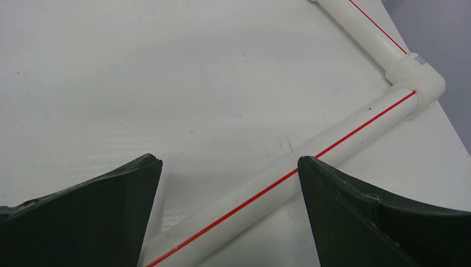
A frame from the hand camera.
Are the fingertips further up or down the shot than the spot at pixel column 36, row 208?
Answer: The fingertips are further up in the shot.
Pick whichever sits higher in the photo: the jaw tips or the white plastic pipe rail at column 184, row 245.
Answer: In the photo, the jaw tips appear higher than the white plastic pipe rail at column 184, row 245.
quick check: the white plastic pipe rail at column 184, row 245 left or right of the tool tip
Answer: Left, judging by the image.
